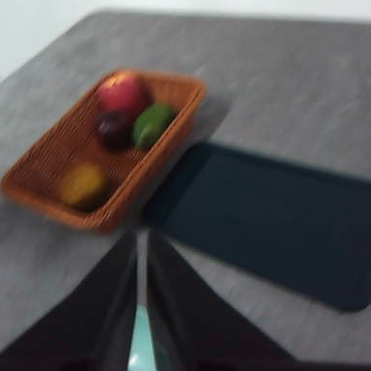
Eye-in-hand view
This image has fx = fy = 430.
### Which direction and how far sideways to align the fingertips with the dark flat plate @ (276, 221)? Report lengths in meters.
Estimate: 0.154 meters right.

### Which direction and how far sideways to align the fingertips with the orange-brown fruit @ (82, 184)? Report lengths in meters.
Estimate: 0.073 meters left.

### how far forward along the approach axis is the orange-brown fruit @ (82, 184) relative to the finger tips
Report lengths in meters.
Something like 0.387 meters.

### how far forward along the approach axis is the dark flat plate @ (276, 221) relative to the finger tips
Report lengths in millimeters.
319 millimeters ahead.

